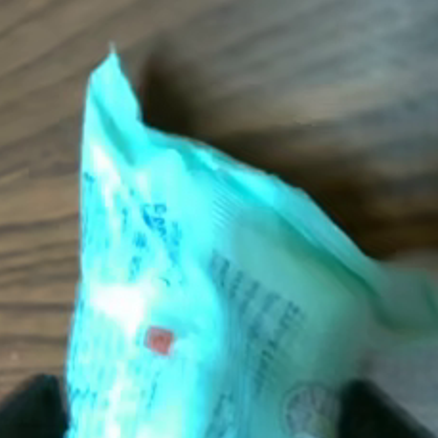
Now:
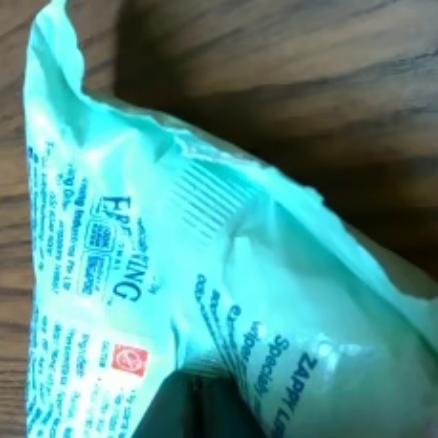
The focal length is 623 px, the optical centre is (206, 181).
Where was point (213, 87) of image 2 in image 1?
[234, 128]
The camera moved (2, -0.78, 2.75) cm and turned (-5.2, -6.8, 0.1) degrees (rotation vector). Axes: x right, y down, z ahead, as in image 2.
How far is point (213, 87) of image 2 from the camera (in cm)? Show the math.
Same point in image 1: (234, 128)
Lens distortion: small
With the camera's turn undone = (234, 128) rotated by (5.2, 6.8, -0.1) degrees = (310, 69)
Shift in x = 310 - 213 = 97 px
Pixels from centre = 310 - 206 = 104 px
Depth = (focal length * move right - pixels from centre * move ahead) / shift = (623 * 2 - 104 * 2.75) / 97 = (1246 - 286) / 97 = 960 / 97 = 9.9 cm
